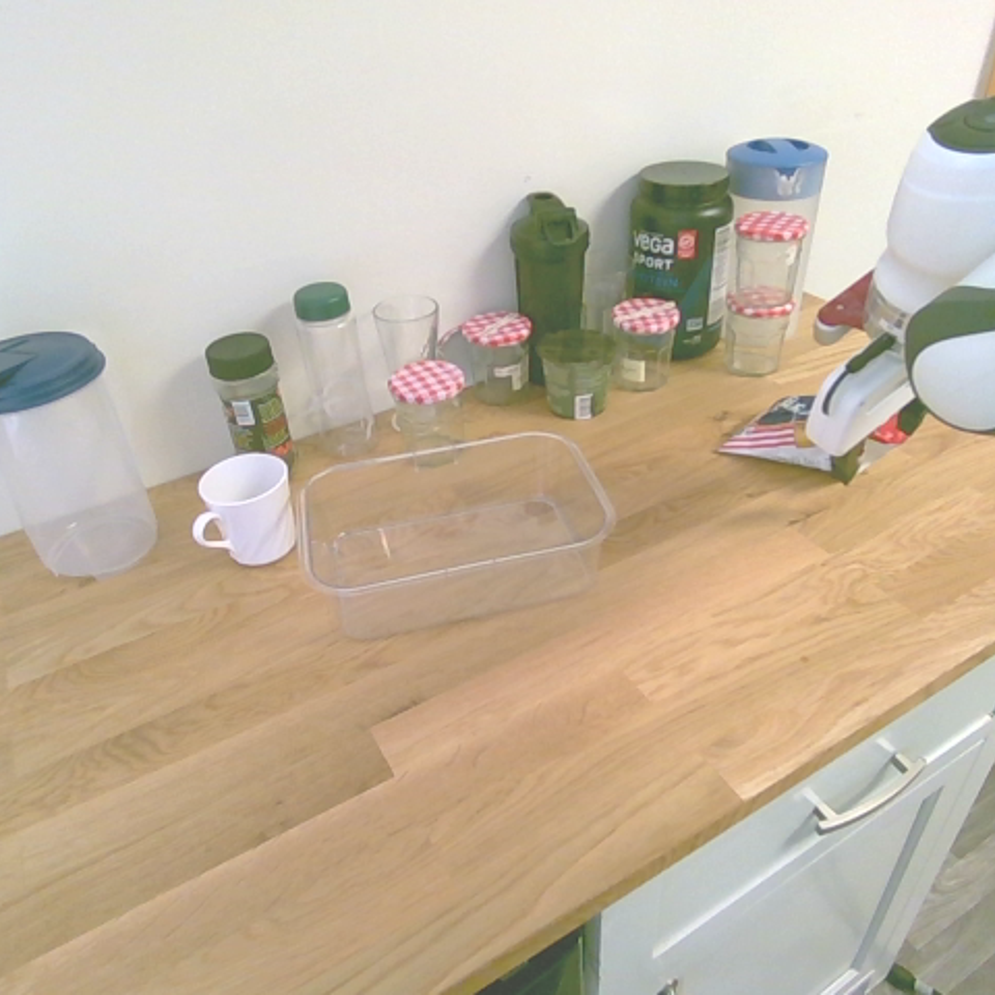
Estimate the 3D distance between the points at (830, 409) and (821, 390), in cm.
1.6
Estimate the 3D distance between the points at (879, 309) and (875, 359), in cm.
3.9
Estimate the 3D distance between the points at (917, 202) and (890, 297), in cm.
8.1
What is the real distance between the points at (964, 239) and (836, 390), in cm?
13.5
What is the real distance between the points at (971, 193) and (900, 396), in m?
0.203
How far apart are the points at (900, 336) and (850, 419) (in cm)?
7.0
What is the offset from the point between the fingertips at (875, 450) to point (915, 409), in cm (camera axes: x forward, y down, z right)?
-2.1, -3.7, 2.7
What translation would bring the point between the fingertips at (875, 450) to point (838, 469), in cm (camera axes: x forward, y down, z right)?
-2.2, 1.9, -4.5
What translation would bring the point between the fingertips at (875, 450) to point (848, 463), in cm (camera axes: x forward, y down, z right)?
-5.0, 1.4, -4.8
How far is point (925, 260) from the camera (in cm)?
54.6
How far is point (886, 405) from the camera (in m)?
0.661
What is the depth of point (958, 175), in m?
0.496
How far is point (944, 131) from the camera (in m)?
0.502
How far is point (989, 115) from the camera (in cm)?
49.7
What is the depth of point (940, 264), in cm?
54.2
